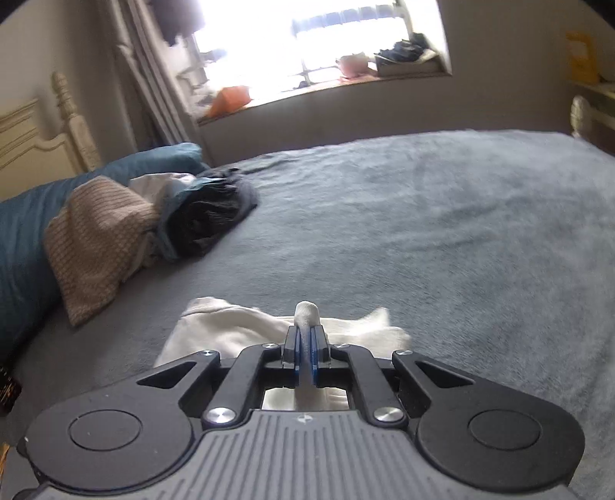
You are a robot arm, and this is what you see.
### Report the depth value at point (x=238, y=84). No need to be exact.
144 cm

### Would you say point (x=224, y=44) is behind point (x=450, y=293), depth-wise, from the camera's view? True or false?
true

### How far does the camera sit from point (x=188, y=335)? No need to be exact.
26 cm

